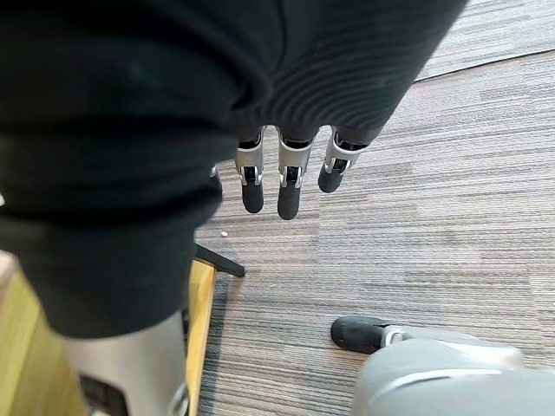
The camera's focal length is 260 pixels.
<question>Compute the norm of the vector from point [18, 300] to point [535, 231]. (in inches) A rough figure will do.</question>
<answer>30 in</answer>
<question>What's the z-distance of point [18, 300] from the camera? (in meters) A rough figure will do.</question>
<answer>0.22 m</answer>
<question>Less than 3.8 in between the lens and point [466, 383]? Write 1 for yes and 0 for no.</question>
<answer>0</answer>
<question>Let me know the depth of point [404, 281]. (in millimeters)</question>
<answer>525 mm</answer>
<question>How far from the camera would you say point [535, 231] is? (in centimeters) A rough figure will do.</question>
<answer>48 cm</answer>
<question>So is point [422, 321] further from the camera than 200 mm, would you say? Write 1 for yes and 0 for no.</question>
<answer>1</answer>
